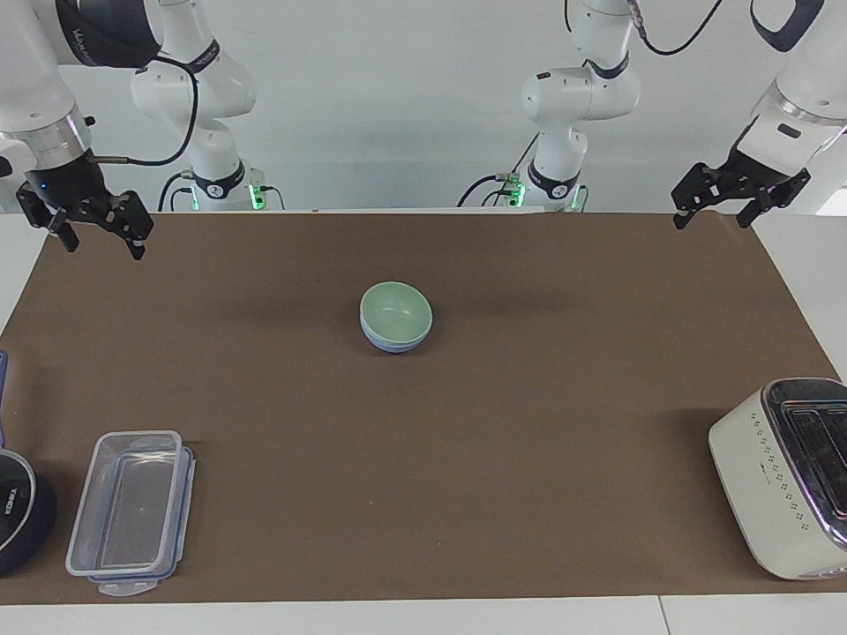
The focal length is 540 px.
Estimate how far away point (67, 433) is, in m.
0.925
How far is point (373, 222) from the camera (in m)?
1.233
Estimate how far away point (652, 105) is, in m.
1.763
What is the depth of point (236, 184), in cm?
130.3
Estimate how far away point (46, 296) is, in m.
1.088
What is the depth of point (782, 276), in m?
1.168
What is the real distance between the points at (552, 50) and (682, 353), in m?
1.023
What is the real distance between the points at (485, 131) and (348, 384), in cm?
119.0
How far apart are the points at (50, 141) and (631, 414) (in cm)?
94.5
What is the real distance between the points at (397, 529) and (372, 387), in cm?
25.2
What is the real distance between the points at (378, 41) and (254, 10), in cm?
34.9
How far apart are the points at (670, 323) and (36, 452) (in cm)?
118.4
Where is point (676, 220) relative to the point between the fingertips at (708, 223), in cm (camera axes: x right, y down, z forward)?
-5.6, -0.1, -2.0
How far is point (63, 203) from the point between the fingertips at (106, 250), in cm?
12.7
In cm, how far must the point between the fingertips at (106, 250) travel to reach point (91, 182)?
14.0
